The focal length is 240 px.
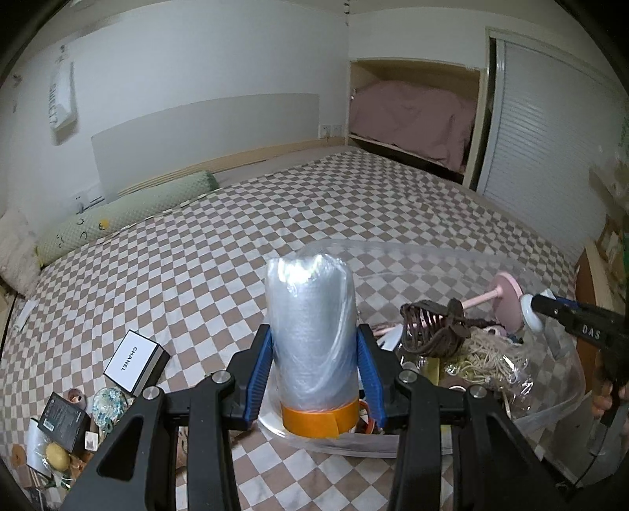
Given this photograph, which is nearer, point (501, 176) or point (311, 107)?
point (501, 176)

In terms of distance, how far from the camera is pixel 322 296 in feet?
0.34

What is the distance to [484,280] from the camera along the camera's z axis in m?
0.31

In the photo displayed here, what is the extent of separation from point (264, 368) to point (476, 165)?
117.6 cm

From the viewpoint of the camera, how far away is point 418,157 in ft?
3.77

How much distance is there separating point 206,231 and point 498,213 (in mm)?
1138

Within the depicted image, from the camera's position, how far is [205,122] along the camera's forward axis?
861 mm

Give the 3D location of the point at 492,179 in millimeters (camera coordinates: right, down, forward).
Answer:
(819, -406, 810)

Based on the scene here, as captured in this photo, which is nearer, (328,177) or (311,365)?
(311,365)

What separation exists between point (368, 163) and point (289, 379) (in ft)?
4.06

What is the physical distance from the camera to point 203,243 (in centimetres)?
66.6

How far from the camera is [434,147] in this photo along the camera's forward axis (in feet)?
3.12

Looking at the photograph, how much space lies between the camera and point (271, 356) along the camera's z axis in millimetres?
109

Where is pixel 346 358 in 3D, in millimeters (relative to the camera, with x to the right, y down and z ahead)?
(15, 40, 103)

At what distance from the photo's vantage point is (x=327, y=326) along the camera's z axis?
0.10 m

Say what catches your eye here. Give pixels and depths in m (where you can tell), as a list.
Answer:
- orange band [314,421]
- black box [63,420]
- clear plastic container [550,401]
- green bolster [126,216]: 0.740 m
- checkered bed [275,220]: 0.746 m
- white Chanel box [133,362]: 0.322 m

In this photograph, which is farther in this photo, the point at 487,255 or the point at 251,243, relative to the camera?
the point at 251,243

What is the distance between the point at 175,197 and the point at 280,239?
54.5 cm
